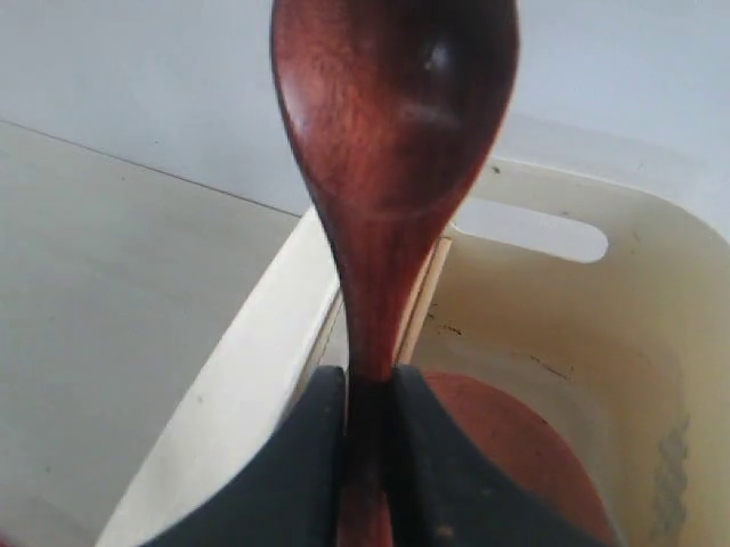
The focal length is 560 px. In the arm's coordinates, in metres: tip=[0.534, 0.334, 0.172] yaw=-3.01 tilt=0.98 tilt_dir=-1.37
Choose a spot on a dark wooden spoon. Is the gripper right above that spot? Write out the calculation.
Dark wooden spoon: at (389, 170)
Where the gripper would land: (369, 408)
Gap right in the picture ≈ 0.007 m
Gap up in the picture ≈ 0.024 m
Picture right, in the arm's axes = (cos(yaw), sin(yaw)) = (cos(-3.01), sin(-3.01)) = (-0.991, -0.131)
Picture up, in the arm's axes = (-sin(yaw), cos(yaw)) = (0.131, -0.991)
Move = gap right × picture right + gap up × picture up = 0.007 × (-0.991, -0.131) + 0.024 × (0.131, -0.991) = (-0.004, -0.025) m
Target = tip + move = (0.534, 0.334) + (-0.004, -0.025) = (0.530, 0.309) m
Length of the move = √((-0.004)² + (-0.025)²) = 0.025 m
Lined up (within 0.02 m)? 0.025 ≥ 0.02, so no
